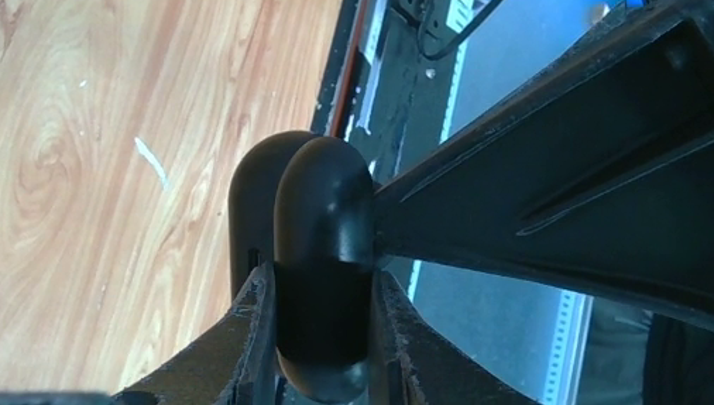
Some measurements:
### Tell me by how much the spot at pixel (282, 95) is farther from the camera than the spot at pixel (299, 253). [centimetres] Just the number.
27.4

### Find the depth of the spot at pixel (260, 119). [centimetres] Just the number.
39.5

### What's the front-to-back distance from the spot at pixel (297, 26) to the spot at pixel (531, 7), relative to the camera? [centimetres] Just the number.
26.2

